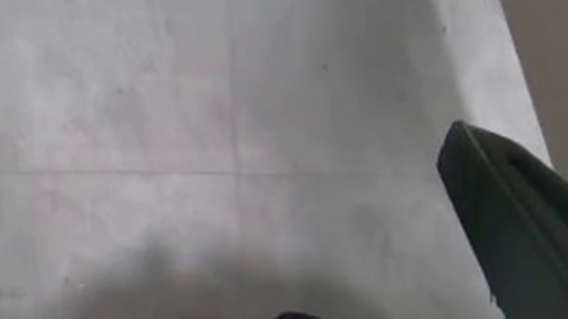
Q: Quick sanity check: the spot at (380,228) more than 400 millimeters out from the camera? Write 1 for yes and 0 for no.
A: 1
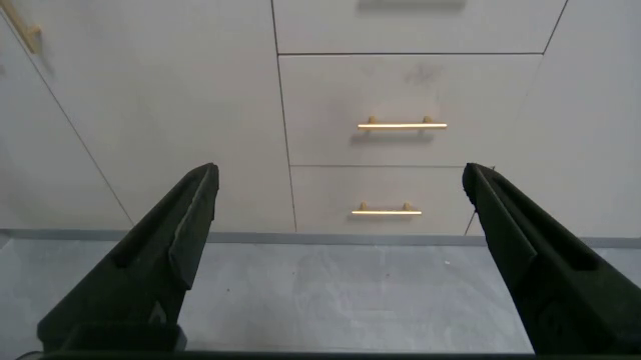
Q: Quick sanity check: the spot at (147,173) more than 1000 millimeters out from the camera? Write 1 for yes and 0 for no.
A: 0
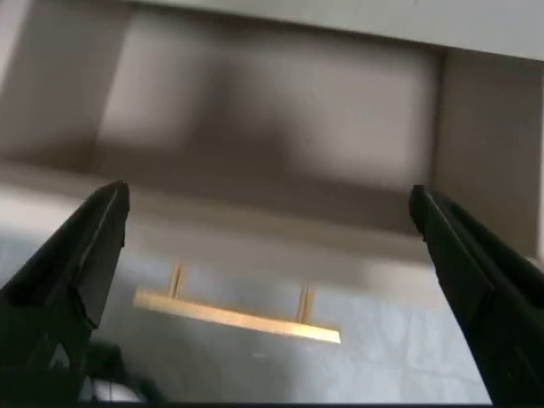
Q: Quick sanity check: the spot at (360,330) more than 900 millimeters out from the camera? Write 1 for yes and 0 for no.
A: 0
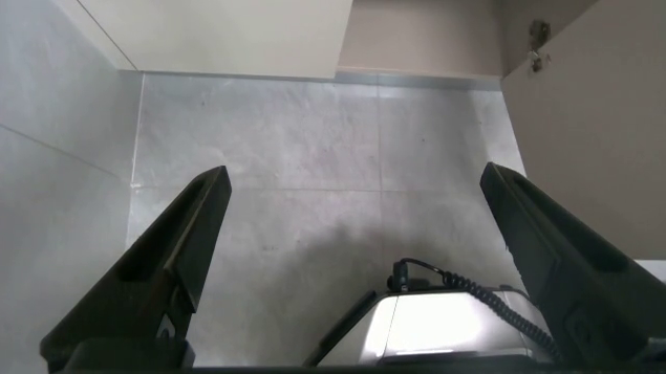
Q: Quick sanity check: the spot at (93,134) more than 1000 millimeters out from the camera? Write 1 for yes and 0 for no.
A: 0
